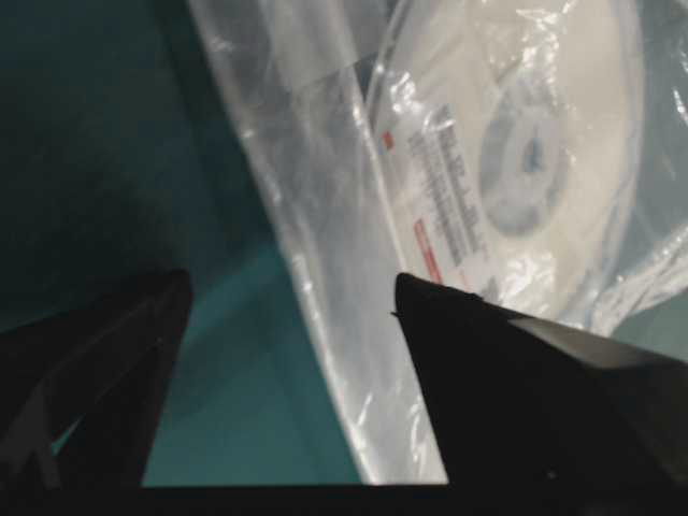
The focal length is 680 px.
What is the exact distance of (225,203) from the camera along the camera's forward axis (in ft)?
0.509

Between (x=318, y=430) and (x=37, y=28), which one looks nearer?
(x=37, y=28)

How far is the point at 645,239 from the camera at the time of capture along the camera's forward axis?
0.309 m

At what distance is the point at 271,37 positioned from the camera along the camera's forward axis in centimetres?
15.1

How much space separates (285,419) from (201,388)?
0.030 metres

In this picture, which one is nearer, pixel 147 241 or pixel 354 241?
pixel 147 241

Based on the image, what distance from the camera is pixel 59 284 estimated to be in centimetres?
13.4

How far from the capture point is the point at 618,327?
0.306 meters

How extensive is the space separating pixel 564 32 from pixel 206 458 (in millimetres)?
178

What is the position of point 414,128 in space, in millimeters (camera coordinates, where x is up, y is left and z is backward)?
(35, -23, -189)

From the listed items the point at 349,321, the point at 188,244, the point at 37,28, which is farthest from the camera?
the point at 349,321

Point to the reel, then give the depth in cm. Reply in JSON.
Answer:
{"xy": [516, 139], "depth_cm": 22.3}

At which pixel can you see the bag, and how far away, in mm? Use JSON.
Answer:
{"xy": [321, 246], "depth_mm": 175}

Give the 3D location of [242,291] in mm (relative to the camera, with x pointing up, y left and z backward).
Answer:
(-9, 21, -163)

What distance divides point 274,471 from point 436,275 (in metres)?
0.075

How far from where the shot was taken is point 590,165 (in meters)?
0.261

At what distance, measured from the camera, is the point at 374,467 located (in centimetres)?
21.0

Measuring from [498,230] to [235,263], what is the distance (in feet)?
0.334

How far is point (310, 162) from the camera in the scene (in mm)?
167
